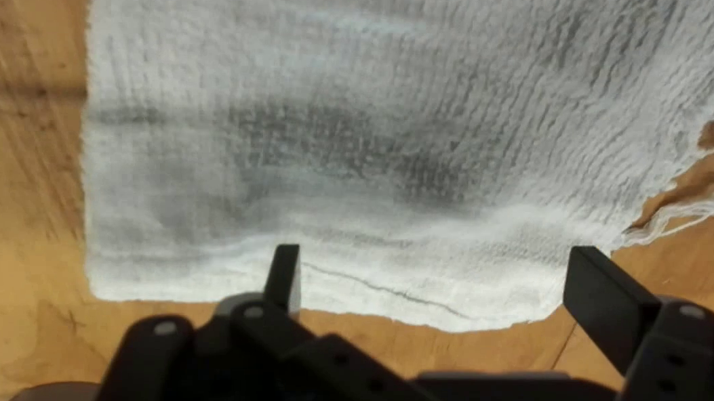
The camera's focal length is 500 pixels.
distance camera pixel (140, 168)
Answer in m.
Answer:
Approx. 0.171 metres
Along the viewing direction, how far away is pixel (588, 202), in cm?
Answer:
Approx. 21.0 centimetres
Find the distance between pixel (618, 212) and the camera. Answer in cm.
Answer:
Approx. 21.4 centimetres
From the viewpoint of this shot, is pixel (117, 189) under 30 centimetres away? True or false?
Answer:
True
